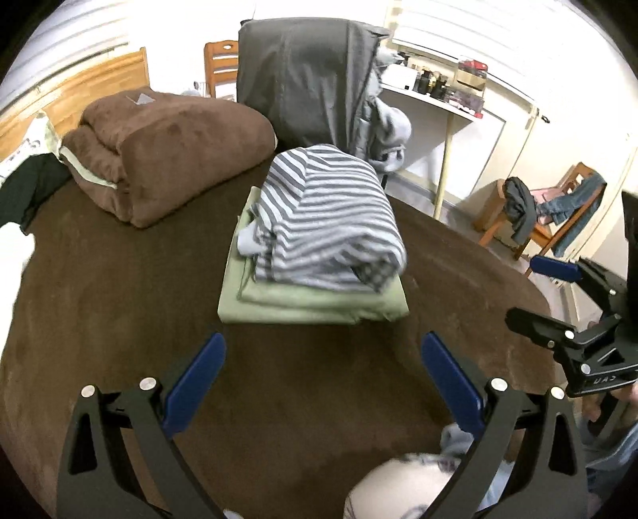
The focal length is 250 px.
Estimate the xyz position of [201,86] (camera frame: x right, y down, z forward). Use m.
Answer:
(-0.751, -1.111, 1.095)

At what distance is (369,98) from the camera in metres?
0.473

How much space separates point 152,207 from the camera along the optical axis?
41.0 cm

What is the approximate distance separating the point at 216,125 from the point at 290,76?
0.222 m

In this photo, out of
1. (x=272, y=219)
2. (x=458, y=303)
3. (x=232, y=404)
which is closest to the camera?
(x=232, y=404)

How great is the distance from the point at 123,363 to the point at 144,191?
0.325 m

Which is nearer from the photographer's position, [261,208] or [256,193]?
[261,208]

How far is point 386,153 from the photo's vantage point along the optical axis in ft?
1.969

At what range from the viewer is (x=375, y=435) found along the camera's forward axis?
0.272 m

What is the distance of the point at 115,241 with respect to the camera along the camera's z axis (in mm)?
408

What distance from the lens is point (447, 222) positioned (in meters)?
1.313

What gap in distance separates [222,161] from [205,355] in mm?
531

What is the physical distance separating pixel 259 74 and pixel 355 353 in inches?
27.79

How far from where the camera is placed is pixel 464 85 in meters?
0.851

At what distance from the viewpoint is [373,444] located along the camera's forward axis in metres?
0.264

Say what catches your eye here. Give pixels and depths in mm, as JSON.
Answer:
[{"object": "grey coat", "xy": [307, 80], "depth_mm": 478}, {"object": "brown blanket", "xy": [180, 148], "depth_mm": 416}, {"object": "brown spread", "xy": [120, 311], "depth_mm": 320}, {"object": "folded green cloth", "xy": [311, 304], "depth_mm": 353}]

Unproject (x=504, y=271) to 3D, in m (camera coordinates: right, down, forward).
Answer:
(0.476, 0.020, 0.507)
